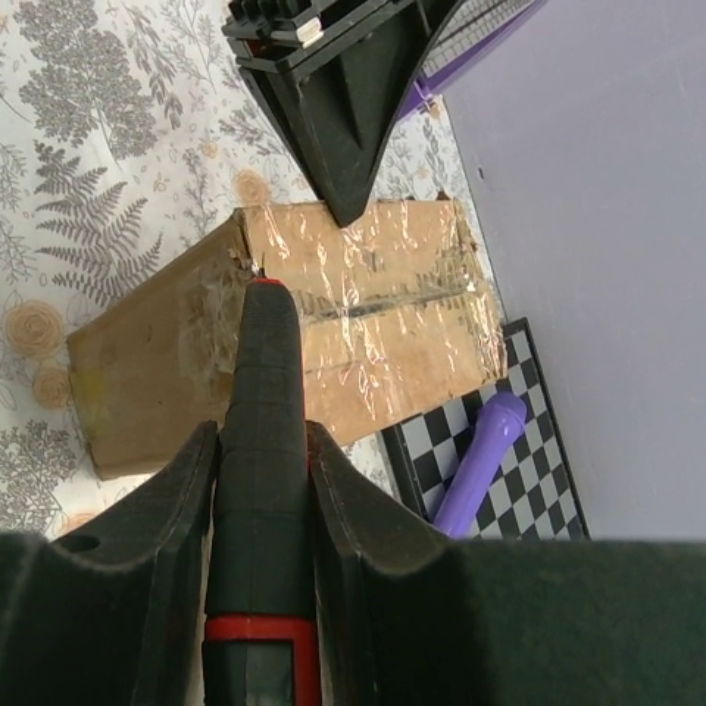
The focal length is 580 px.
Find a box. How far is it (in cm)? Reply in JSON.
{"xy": [396, 305], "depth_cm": 27.8}
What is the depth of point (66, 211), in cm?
41.4
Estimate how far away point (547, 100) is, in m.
0.693
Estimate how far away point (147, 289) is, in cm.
30.1
